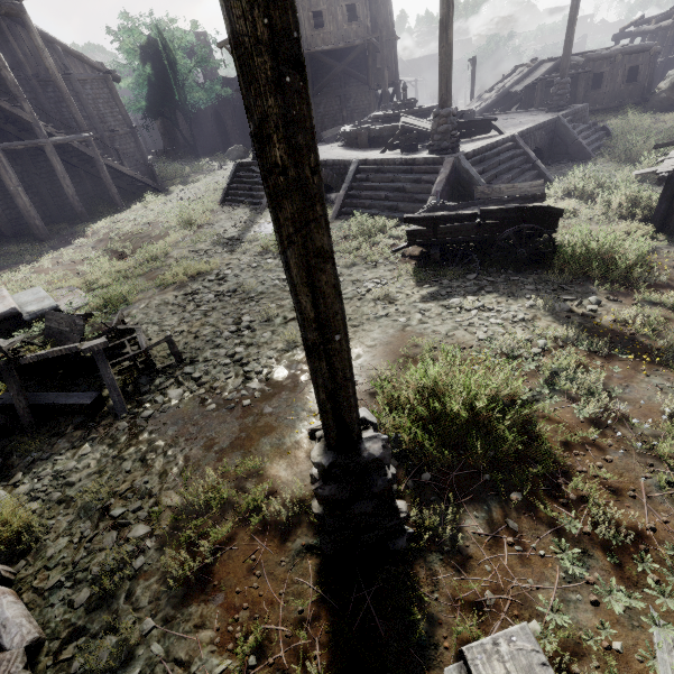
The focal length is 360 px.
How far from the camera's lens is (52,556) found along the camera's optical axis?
368 centimetres

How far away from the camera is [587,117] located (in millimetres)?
17398

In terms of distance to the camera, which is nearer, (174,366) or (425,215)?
(174,366)

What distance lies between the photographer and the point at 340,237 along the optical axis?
10.9m

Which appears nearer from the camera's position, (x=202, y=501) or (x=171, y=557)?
(x=171, y=557)

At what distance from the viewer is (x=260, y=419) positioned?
491 cm

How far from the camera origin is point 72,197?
60.7 ft

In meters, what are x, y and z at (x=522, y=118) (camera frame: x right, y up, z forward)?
(8.49, 10.00, 16.67)

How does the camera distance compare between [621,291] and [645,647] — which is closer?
[645,647]

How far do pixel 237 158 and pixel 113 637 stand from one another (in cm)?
3433

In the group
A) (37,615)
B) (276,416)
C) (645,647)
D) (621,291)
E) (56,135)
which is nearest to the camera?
(645,647)

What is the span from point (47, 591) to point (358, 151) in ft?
52.3

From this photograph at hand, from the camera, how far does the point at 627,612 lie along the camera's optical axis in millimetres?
2630

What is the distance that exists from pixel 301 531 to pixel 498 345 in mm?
3756

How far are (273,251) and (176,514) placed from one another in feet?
26.3

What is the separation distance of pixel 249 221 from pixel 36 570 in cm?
1272

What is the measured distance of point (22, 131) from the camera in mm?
18197

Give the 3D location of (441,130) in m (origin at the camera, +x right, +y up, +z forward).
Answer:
(3.15, 6.22, 10.99)

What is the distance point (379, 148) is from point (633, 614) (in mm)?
15874

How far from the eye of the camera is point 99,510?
13.3ft

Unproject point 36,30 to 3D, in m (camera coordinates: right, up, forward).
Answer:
(-13.80, 14.03, 16.91)

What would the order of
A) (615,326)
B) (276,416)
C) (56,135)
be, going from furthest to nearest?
(56,135) → (615,326) → (276,416)

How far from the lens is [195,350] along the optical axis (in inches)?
264
